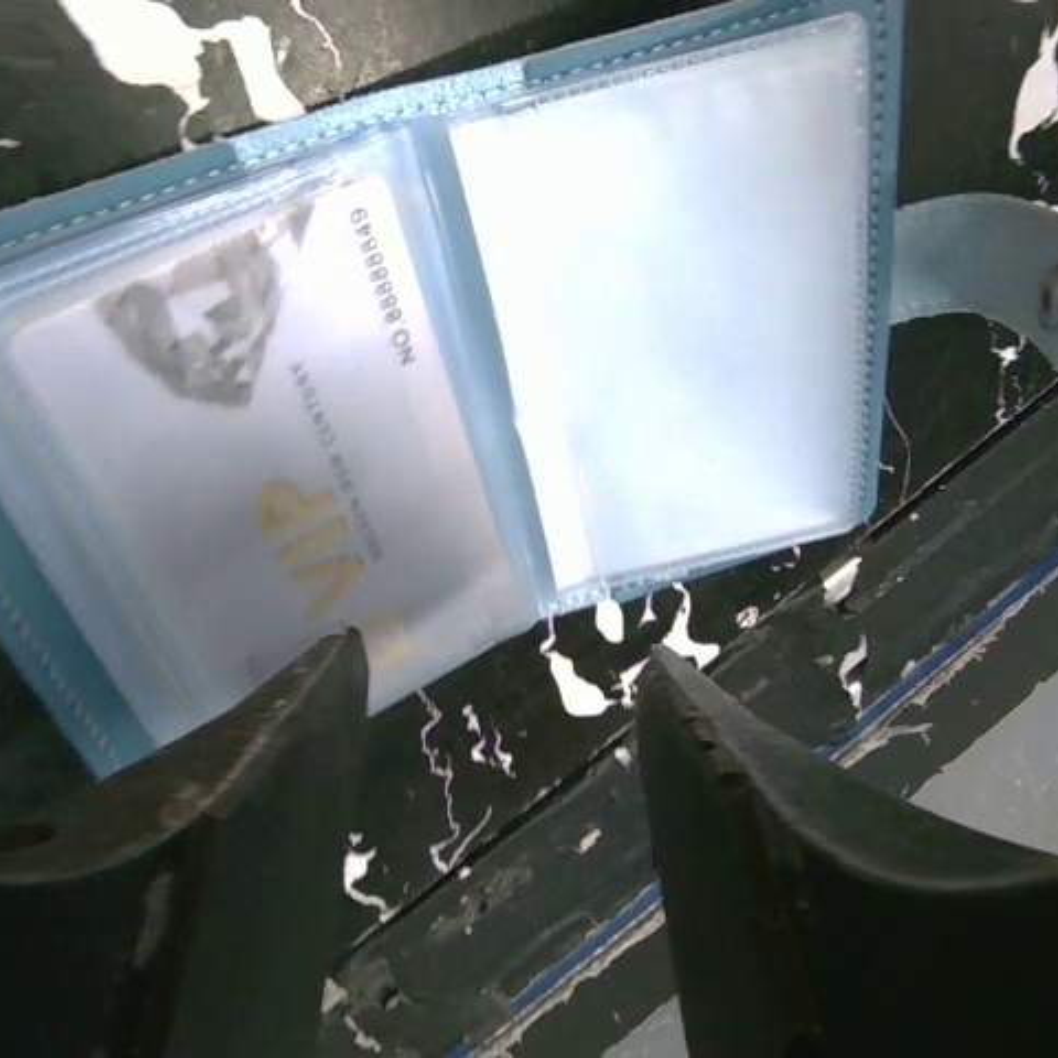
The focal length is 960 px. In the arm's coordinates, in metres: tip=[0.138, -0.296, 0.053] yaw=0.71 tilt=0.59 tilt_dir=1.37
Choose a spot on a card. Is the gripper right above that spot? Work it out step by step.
Card: pixel (232, 375)
Where the gripper would land: (433, 579)
Gap right in the picture ≈ -0.029 m
Gap up in the picture ≈ 0.042 m
Picture right, in the arm's axes = (cos(yaw), sin(yaw)) = (cos(0.71), sin(0.71)) = (0.758, 0.652)
Picture up, in the arm's axes = (-sin(yaw), cos(yaw)) = (-0.652, 0.758)
Move = gap right × picture right + gap up × picture up = -0.029 × (0.758, 0.652) + 0.042 × (-0.652, 0.758) = (-0.049, 0.013) m
New position = tip + move = (0.138, -0.296) + (-0.049, 0.013) = (0.089, -0.283) m
Length of the move = √((-0.049)² + 0.013²) = 0.051 m
Lined up (within 0.02 m)? 0.051 ≥ 0.02, so no
